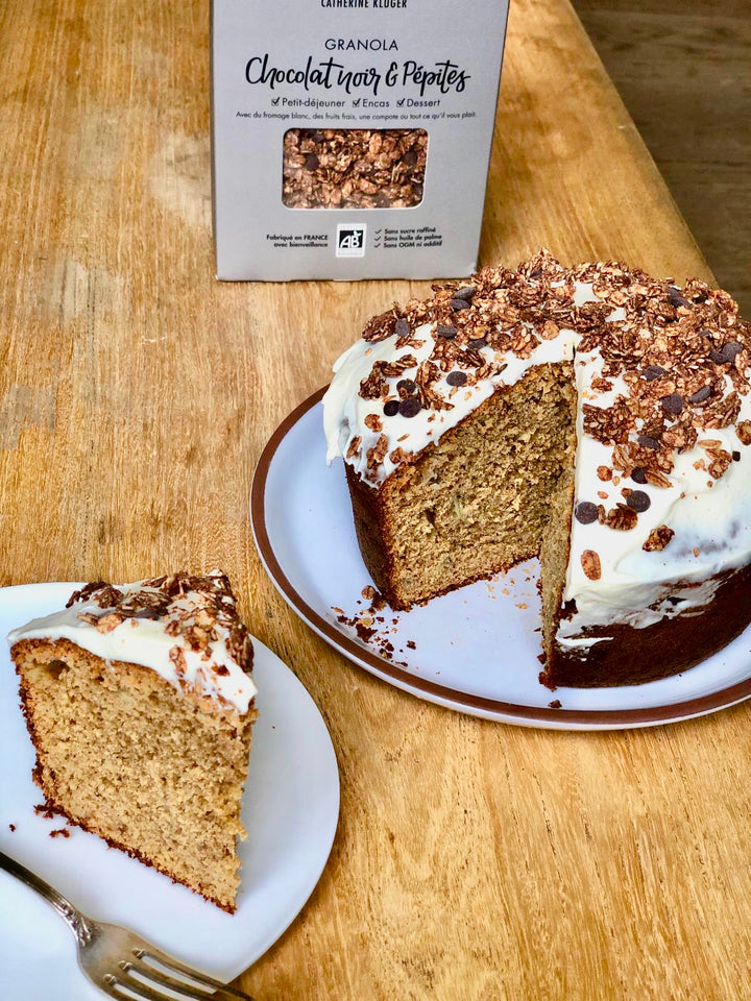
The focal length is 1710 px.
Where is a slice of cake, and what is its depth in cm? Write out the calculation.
Pixel: (146, 722)
Edges: (108, 584), (224, 909)
Span in the image = √((224 − 108)² + (909 − 584)²) = 345 px
Real span ≈ 11.0 cm
Distance = focal length × real span ÷ span in the image = 1710 × 11.0 ÷ 345 = 54.5 cm
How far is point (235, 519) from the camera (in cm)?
68.7
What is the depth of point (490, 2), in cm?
71.7
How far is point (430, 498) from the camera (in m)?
0.664
